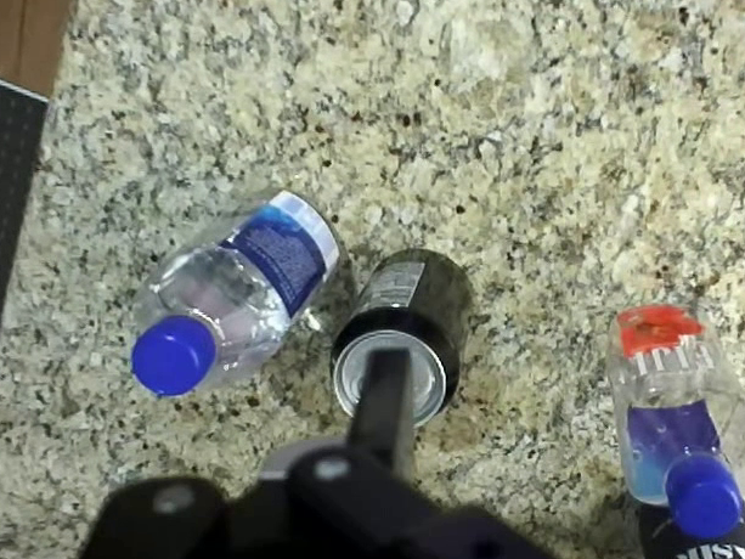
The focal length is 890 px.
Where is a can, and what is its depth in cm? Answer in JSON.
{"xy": [415, 301], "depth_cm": 44.4}
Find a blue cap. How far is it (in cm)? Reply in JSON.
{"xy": [171, 353], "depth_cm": 36.2}
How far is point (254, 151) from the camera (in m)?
0.516
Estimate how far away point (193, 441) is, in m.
0.585
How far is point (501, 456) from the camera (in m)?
0.577
